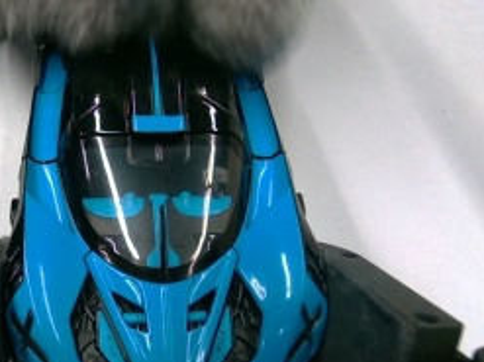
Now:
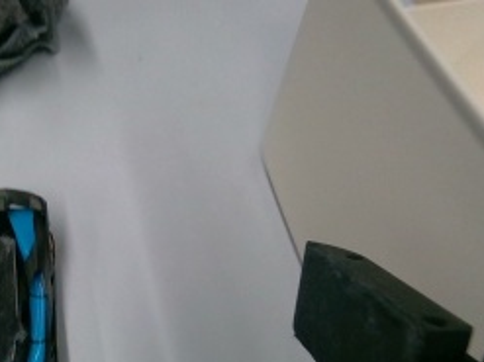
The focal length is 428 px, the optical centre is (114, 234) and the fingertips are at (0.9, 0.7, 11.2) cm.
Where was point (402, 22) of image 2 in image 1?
out of view
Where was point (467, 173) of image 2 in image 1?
out of view
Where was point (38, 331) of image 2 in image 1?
[262, 143]
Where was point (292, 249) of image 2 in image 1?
out of view
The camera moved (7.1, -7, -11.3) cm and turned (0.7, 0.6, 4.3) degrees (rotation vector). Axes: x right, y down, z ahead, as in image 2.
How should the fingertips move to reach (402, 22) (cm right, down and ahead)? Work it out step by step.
Same point in image 1: out of view, so can't triangulate
Estimated depth ≈ 13.8 cm
Right of the camera = (x − centre x) × depth / focal length = (402 − 114) × 13.8 / 428 = 9.3 cm
Down from the camera = (y − centre y) × depth / focal length = (22 − 234) × 13.8 / 428 = -6.8 cm
Offset = (right, down, depth) − fingertips = (9.3, -6.8, 13.8) − (0.9, 0.7, 11.2) = (8.4, -7.5, 2.6) cm
If I closed now, would that point be between the fingertips? no
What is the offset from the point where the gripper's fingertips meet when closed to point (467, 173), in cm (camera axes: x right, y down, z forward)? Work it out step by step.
Same point in image 1: out of view, so can't triangulate
Estimated depth ≈ 12.2 cm
Right of the camera ≈ 10.2 cm
Down from the camera ≈ -1.8 cm
Offset = (right, down, depth) − fingertips = (10.2, -1.8, 12.2) − (0.9, 0.7, 11.2) = (9.3, -2.5, 1.0) cm
If I closed now, would that point be between the fingertips? no
